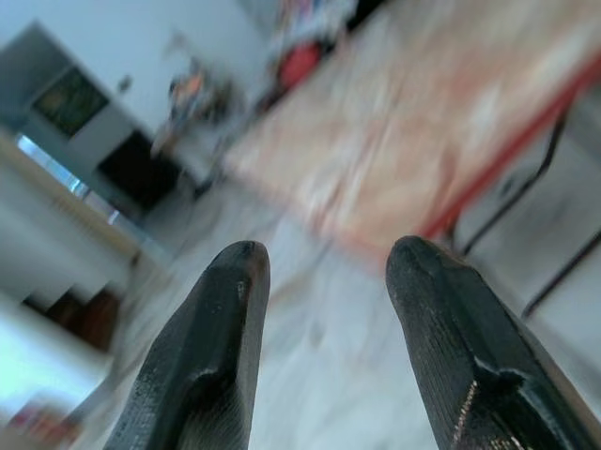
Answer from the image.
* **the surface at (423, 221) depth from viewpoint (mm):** 288
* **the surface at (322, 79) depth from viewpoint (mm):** 933
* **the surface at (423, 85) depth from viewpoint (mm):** 493
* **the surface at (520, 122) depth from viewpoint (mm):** 304
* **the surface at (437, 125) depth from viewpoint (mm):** 384
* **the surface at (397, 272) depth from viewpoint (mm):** 94
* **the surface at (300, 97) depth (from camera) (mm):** 925
